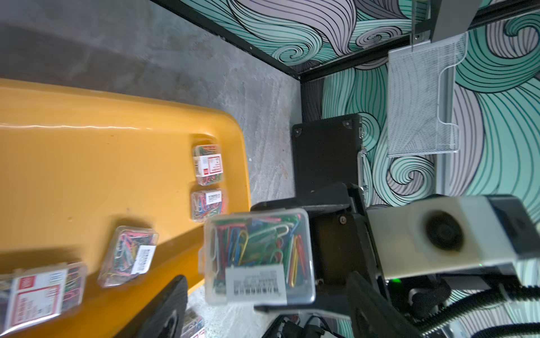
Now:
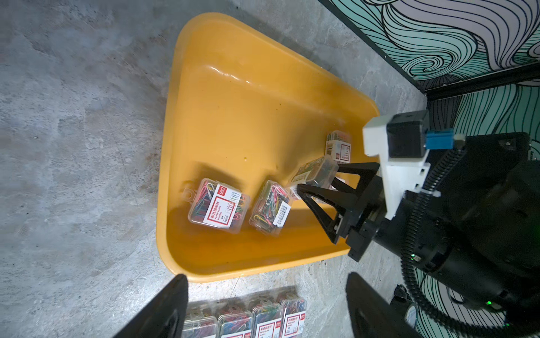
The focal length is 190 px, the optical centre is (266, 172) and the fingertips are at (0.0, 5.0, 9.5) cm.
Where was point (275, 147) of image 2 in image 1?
[119, 185]
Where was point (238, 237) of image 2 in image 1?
[81, 314]
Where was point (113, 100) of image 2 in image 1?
out of view
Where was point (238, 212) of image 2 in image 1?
[70, 289]
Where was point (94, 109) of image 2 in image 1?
out of view
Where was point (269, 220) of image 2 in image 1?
[126, 271]
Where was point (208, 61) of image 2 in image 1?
out of view
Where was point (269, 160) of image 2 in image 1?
[115, 203]
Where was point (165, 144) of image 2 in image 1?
out of view
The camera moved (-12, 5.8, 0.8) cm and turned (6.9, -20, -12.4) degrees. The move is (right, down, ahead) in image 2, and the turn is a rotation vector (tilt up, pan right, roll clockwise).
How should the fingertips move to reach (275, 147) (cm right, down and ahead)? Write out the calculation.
Match in image 1: (119, 185)
Lens distortion: small
Corrected for the turn = (119, 185) rotated by (-6.9, 20, 12.4) degrees = (203, 184)
Parallax in x = 203 - 275 = -72 px
Pixels from centre = 203 - 266 = -63 px
Depth = (focal length * move right - pixels from centre * move ahead) / parallax = (190 * (-12) - (-63) * 0.8) / (-72) = (-2280 - (-50.4)) / (-72) = -2229.6 / (-72) = 31.0 cm
Right of the camera ≈ 1.5 cm
Down from the camera ≈ -3.8 cm
From the fingertips = (right, down, depth) - fingertips = (1.5, -3.8, 31.0) - (0.0, 5.0, 9.5) = (1.5, -8.8, 21.5) cm
Between the fingers? no
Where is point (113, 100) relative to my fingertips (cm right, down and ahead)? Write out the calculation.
Match in image 1: out of view, so can't triangulate
Depth ≈ 19.7 cm
Right of the camera ≈ -15.9 cm
Down from the camera ≈ -7.0 cm
From the fingertips = (right, down, depth) - fingertips = (-15.9, -7.0, 19.7) - (0.0, 5.0, 9.5) = (-15.9, -12.0, 10.2) cm
Between the fingers? no
